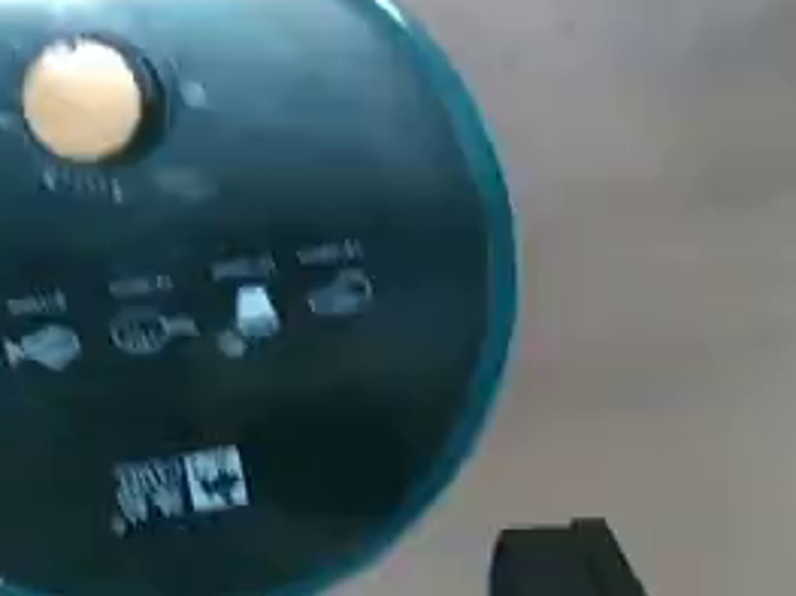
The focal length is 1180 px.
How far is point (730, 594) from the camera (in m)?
0.614
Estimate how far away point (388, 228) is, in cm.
32.8
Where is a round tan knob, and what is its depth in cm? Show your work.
Position in the image: (83, 98)
Endpoints: (40, 56), (127, 144)
Size in pixels = sqrt((127 - 40)**2 + (144 - 56)**2) = 124 px
Actual size ~ 3.2 cm
Depth = focal length * actual size / size in pixels = 1180 * 3.2 / 124 = 30.5 cm
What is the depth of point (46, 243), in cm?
32.8
